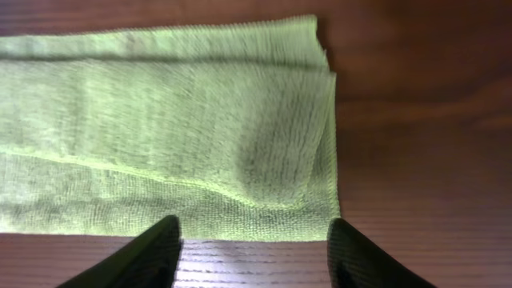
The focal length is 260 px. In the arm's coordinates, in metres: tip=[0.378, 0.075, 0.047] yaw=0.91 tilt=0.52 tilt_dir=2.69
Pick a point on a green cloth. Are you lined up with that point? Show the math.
Green cloth: pixel (166, 121)
Spot straight below the gripper: (266, 210)
Gap right in the image ≈ -0.063 m
Gap up in the image ≈ 0.053 m
Image right, in the arm's axes = (cos(yaw), sin(yaw)) = (cos(0.91), sin(0.91)) = (0.614, 0.790)
Image up, in the arm's axes = (-sin(yaw), cos(yaw)) = (-0.790, 0.614)
Move = gap right · image right + gap up · image up = -0.063 · (0.614, 0.790) + 0.053 · (-0.790, 0.614) = (-0.081, -0.017) m
Target = tip + move = (0.378, 0.075) + (-0.081, -0.017) = (0.297, 0.058) m
Length of the move = √((-0.081)² + (-0.017)²) = 0.083 m
Lined up (within 0.02 m)? 0.083 ≥ 0.02, so no
